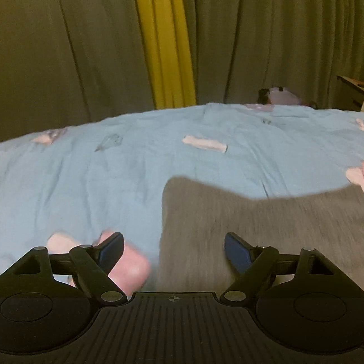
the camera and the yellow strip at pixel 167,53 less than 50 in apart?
Yes
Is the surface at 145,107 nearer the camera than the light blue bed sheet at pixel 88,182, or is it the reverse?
The light blue bed sheet at pixel 88,182
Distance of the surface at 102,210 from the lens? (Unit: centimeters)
About 28 cm
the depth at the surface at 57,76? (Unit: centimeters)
About 91 cm
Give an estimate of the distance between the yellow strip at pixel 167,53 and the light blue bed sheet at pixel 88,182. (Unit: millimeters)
About 859 mm
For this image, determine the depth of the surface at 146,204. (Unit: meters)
About 0.29 m
